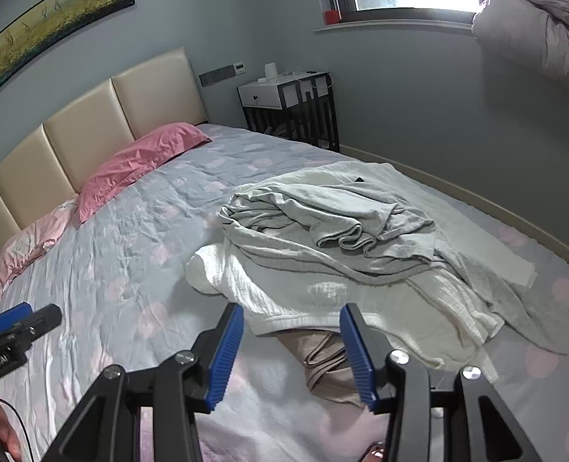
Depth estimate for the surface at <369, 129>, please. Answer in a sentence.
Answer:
The camera depth at the surface at <369, 129> is 55 inches.
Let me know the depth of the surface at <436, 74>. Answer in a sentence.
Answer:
The distance from the camera to the surface at <436, 74> is 34 inches.
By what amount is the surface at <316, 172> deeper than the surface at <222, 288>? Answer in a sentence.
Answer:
Along the depth axis, the surface at <316, 172> lies beyond the surface at <222, 288> by 6 inches.
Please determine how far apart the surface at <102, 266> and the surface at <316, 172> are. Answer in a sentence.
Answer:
The distance from the surface at <102, 266> to the surface at <316, 172> is 24 inches.
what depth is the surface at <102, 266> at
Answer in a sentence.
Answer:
The estimated depth of the surface at <102, 266> from the camera is 22 inches.
